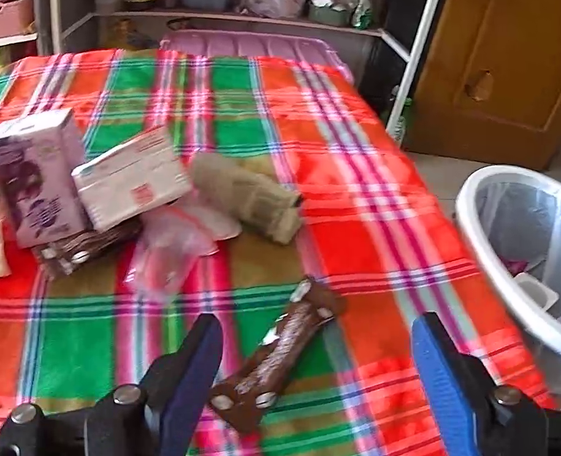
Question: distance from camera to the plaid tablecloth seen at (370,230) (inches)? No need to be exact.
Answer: 10 inches

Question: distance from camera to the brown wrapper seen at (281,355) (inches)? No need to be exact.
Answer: 7 inches

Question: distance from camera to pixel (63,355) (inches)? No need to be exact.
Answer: 6 inches

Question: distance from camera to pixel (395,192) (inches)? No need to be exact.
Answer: 11 inches

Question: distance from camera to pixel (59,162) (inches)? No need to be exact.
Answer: 7 inches

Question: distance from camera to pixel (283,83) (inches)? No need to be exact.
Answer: 15 inches

